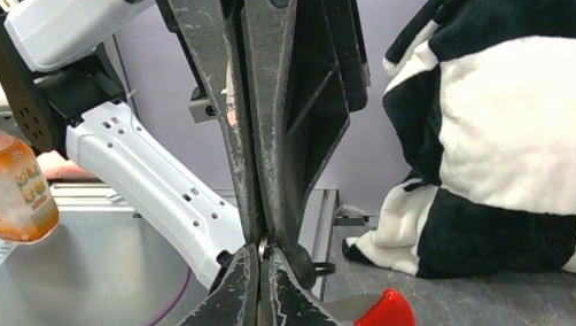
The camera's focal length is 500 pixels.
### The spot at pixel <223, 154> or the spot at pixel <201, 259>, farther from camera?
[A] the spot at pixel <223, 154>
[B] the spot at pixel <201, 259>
A

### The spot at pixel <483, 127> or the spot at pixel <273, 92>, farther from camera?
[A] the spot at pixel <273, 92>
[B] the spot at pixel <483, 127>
B

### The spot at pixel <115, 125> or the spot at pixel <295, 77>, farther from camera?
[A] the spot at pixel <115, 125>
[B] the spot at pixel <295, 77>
A

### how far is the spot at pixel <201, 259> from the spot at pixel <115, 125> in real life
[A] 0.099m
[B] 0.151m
B

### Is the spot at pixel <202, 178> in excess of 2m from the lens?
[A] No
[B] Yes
A

